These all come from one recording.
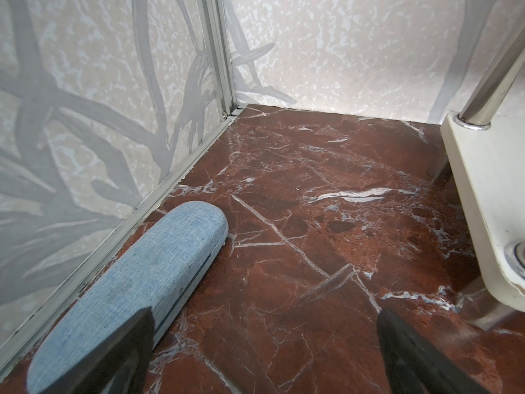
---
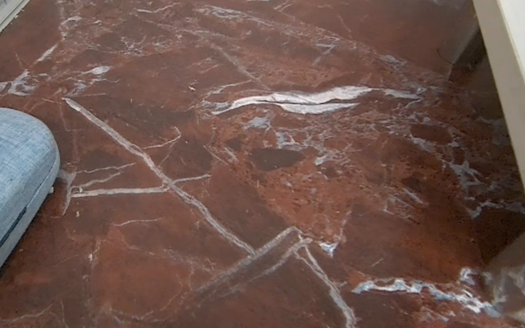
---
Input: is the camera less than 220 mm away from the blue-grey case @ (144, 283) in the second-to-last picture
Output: yes
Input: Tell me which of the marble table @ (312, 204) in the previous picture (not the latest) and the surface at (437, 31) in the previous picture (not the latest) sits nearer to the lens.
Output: the marble table @ (312, 204) in the previous picture (not the latest)
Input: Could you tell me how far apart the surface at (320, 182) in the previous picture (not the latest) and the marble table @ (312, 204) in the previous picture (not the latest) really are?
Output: 38 mm
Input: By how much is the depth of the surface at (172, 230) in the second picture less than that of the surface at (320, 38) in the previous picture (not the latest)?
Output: 161 mm
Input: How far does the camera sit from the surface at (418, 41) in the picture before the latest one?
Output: 321 mm
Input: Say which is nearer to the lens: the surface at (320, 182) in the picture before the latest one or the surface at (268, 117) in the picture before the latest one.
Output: the surface at (320, 182) in the picture before the latest one
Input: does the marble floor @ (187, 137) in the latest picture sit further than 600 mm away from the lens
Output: no
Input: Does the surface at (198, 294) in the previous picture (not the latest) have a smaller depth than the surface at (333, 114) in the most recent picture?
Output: yes
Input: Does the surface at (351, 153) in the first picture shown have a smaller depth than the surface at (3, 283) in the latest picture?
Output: no
